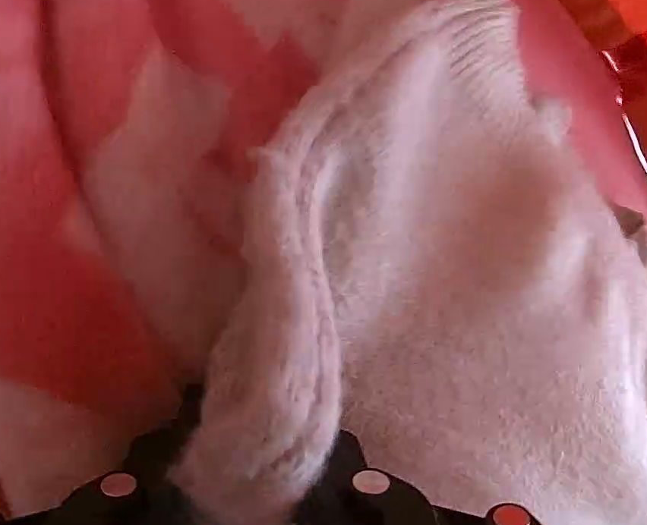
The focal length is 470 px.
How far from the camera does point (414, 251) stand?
15.0 centimetres

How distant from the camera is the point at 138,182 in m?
0.113

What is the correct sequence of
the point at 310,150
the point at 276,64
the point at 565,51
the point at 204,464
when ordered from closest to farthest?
the point at 204,464 < the point at 310,150 < the point at 276,64 < the point at 565,51

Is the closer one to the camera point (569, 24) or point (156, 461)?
point (156, 461)

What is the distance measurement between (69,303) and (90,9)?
0.098m

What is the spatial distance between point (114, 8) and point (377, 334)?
13.4cm

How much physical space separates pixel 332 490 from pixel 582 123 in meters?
0.422

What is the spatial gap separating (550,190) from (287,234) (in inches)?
6.14

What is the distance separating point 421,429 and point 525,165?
13.2 centimetres

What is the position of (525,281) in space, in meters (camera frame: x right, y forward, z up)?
(0.081, 0.174, -0.007)

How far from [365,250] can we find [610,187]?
357 millimetres

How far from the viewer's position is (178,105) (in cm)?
13.2

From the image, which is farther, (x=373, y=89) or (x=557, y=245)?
(x=557, y=245)

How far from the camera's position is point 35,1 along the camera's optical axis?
10.9 centimetres

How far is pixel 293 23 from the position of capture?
0.590 feet

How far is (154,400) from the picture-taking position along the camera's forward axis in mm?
91

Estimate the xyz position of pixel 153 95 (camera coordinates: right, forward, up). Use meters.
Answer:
(-0.049, 0.126, 0.050)

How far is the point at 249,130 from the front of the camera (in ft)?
0.479

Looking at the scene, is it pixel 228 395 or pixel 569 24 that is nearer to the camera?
pixel 228 395

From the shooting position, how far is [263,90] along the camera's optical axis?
0.156m

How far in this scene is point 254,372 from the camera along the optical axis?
8.6cm

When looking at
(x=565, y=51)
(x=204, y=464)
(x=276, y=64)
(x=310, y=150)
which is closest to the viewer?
(x=204, y=464)

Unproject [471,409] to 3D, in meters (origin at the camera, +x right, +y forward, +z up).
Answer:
(0.050, 0.145, -0.048)
